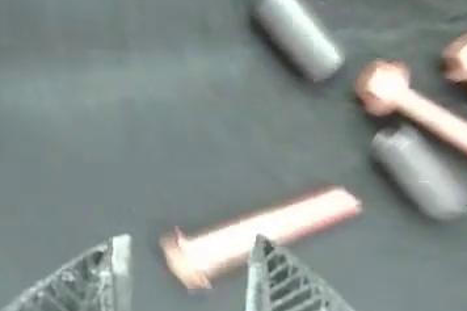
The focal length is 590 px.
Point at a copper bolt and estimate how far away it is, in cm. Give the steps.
Location: (197, 259)
Edges: (168, 265), (355, 216)
Size in pixels = √((355 - 168)² + (265 - 216)²) = 193 px
Actual size ≈ 7.3 cm
Distance from the camera = focal length × actual size / size in pixels = 590 × 7.3 / 193 = 22.3 cm
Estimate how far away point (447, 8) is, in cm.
20.4
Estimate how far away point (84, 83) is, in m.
0.213
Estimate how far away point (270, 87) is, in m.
0.213
